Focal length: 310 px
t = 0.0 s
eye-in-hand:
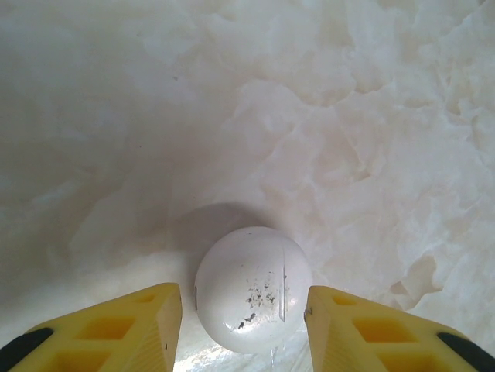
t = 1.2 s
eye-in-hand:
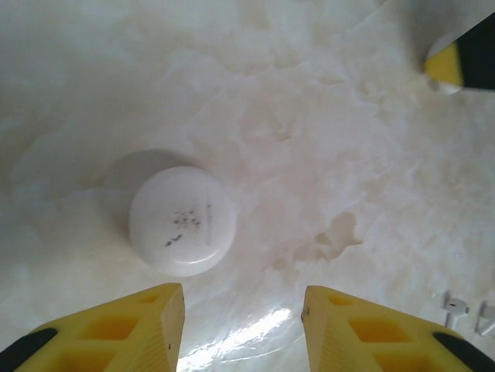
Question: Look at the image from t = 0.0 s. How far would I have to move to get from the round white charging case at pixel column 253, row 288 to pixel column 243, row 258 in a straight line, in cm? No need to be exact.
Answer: That's roughly 1 cm.

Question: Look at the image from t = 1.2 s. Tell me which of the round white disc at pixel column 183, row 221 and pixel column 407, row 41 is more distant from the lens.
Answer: Pixel column 407, row 41 is deeper.

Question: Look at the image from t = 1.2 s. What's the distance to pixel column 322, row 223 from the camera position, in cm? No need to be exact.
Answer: Somewhere near 20 cm.

